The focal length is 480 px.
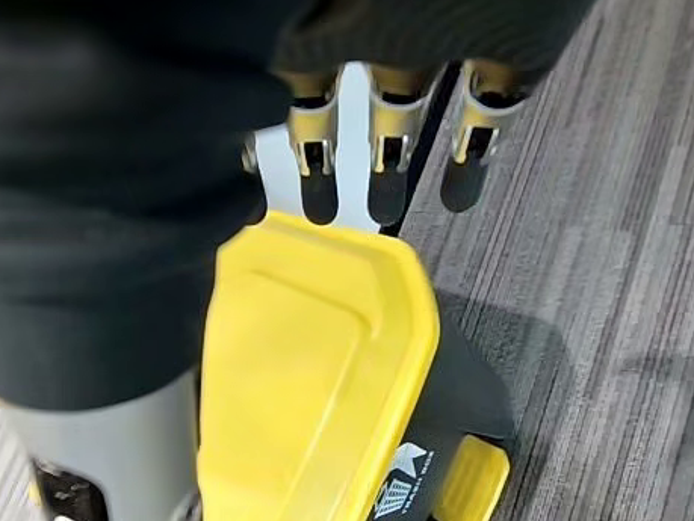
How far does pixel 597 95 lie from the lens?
2.476ft

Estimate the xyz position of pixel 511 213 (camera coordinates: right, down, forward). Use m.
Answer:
(0.240, -0.066, 0.737)

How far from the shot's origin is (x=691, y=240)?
616 millimetres

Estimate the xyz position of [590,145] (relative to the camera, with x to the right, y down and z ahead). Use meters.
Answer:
(0.338, -0.157, 0.727)

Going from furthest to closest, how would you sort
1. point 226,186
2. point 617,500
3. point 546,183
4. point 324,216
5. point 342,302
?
point 546,183 > point 617,500 > point 342,302 > point 324,216 > point 226,186

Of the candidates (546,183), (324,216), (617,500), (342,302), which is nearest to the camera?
(324,216)

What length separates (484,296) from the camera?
0.70 metres

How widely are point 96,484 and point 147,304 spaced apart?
3.3 cm

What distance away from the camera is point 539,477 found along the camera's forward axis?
0.56 meters

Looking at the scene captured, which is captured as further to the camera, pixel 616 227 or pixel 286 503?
pixel 616 227

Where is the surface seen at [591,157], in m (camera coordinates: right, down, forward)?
(0.337, -0.139, 0.717)

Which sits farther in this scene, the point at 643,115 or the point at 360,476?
the point at 643,115

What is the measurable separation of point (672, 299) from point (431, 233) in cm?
32.3

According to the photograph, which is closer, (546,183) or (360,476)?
(360,476)

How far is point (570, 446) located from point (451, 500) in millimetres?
155

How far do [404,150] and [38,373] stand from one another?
0.13 m

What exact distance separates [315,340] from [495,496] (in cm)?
38.1

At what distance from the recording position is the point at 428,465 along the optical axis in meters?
0.42

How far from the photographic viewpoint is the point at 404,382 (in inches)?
10.06

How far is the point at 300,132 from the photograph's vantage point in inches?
5.82

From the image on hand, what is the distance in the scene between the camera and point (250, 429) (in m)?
0.28

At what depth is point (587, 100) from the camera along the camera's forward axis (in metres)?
0.76

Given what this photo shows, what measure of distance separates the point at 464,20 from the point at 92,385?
0.228 ft
